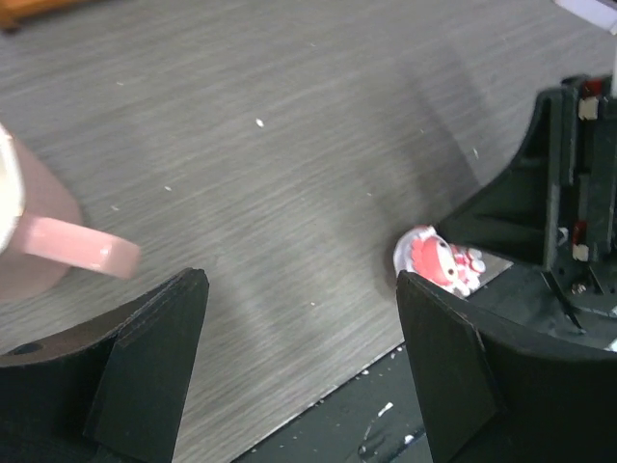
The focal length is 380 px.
Operator: Checking: how far is the pink handle from my camera right now?
Options: 69 mm | 285 mm | 140 mm | 579 mm
Robot: 140 mm
Operator: Would you mind estimating how wide the pink handle is?
Robot: 14 mm
Operator: At what distance from the camera does the mug appear?
Options: 138 mm | 1319 mm | 293 mm | 621 mm
Robot: 138 mm
